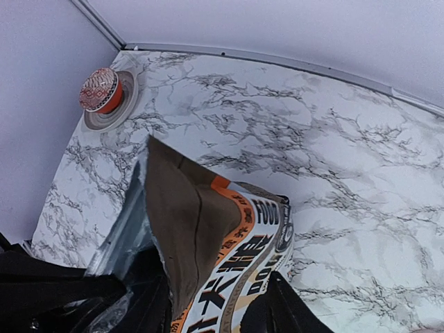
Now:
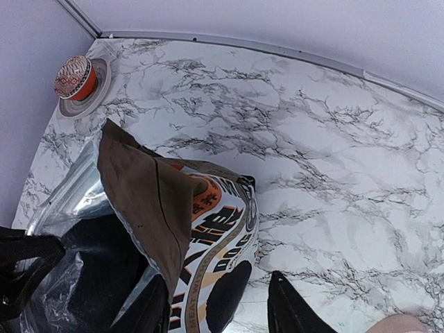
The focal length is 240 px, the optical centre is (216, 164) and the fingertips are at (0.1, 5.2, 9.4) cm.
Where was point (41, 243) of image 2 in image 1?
[102, 283]
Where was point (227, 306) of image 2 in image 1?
[263, 326]
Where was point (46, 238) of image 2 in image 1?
[108, 278]
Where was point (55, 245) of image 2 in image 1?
[117, 285]
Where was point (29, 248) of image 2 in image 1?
[90, 288]
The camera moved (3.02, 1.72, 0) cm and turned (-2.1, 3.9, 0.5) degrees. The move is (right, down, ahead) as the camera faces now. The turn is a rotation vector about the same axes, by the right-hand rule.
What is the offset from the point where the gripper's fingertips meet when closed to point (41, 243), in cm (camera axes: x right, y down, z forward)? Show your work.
Match in image 1: (102, 283)
Lens distortion: too large to triangulate
Depth ≈ 10.9 cm
Right of the camera ≈ -10.2 cm
Down from the camera ≈ 4.6 cm
From the fingertips = (right, down, depth) - fingertips = (-10.2, 4.6, 10.9) - (0.1, 5.2, 9.4) = (-10.3, -0.6, 1.5) cm
Between the fingers? no
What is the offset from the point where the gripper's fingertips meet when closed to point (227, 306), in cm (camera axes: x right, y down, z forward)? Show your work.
Match in image 1: (263, 326)
Lens distortion: too large to triangulate
Depth ≈ 25.7 cm
Right of the camera ≈ 1.4 cm
Down from the camera ≈ 17.4 cm
From the fingertips = (right, down, depth) - fingertips = (1.4, 17.4, 25.7) - (0.1, 5.2, 9.4) = (1.3, 12.2, 16.3) cm
Between the fingers? no
